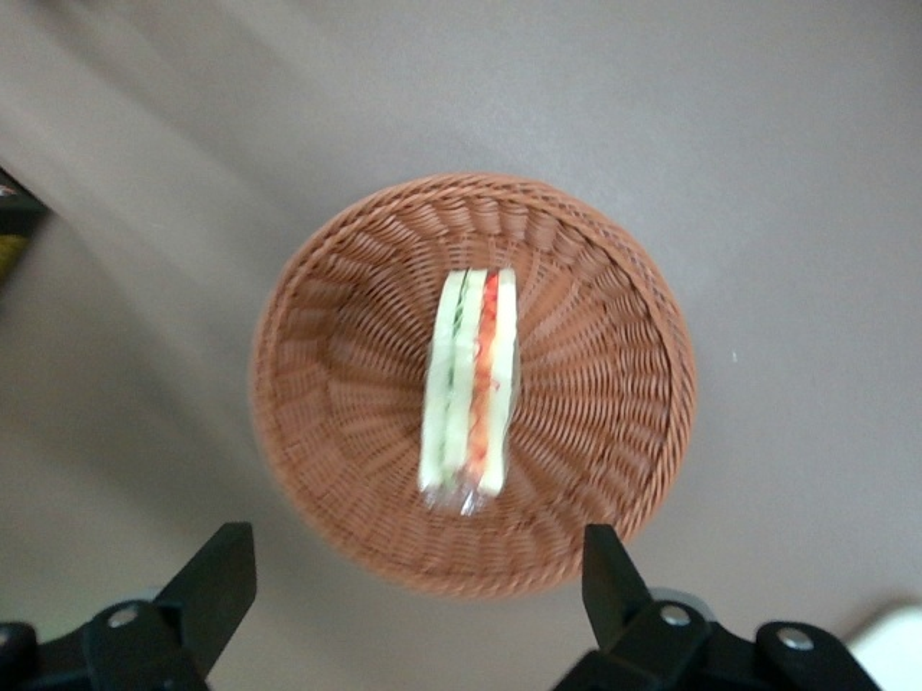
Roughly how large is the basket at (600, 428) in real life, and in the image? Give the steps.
Actual size ≈ 28.9 cm
Edge pixels: (252, 385), (693, 385)
Size in pixels = 693 − 252 = 441 px
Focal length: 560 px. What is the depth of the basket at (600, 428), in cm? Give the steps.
Depth = focal length × actual size / size in pixels = 560 × 28.9 / 441 = 36.7 cm
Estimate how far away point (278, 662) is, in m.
0.485
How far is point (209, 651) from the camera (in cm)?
12.1
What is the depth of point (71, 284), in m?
0.418
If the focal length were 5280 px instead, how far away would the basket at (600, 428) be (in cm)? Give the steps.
Depth = focal length × actual size / size in pixels = 5280 × 28.9 / 441 = 346.0 cm
